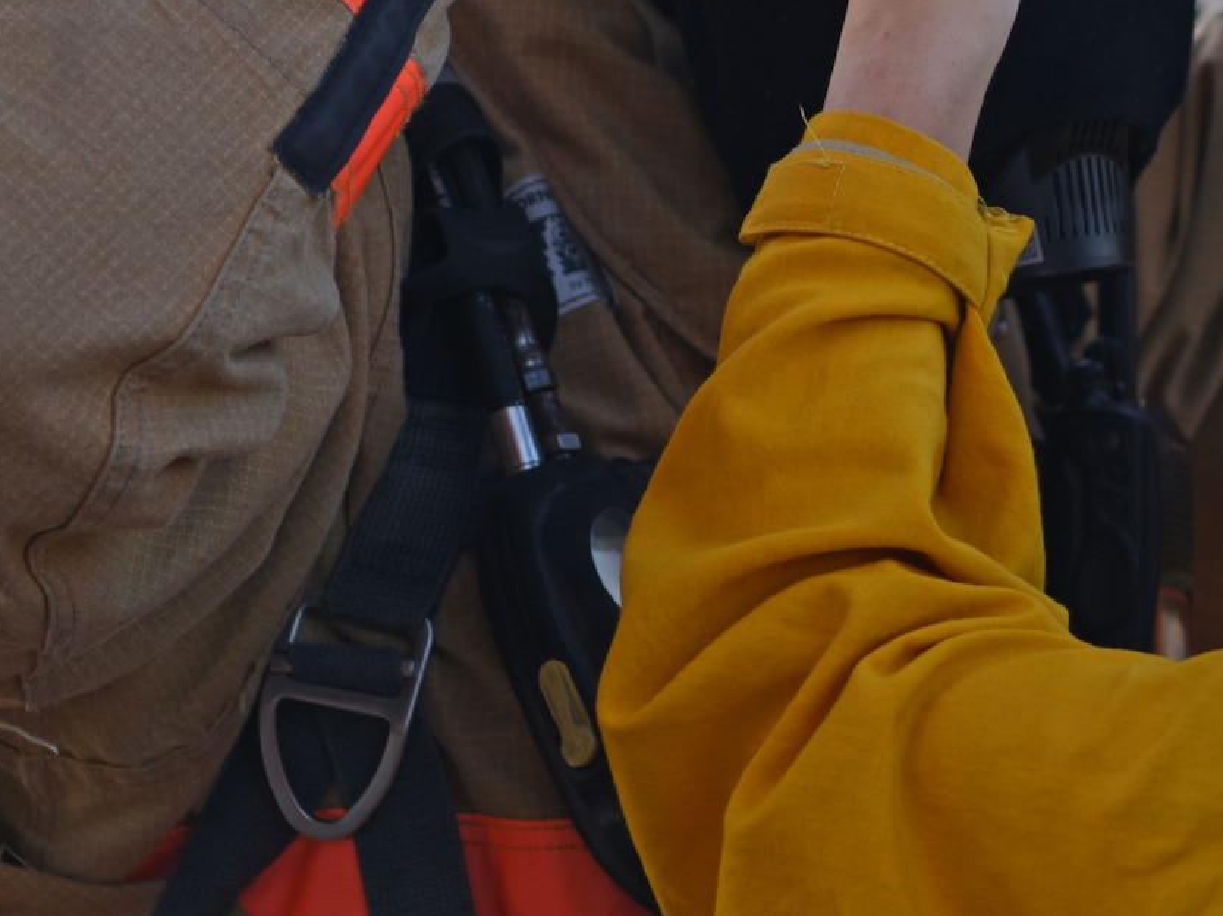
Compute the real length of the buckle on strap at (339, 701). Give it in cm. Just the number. 8.0
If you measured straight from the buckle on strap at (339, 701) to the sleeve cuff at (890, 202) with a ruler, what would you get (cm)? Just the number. 24.1
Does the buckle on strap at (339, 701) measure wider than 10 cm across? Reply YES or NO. NO
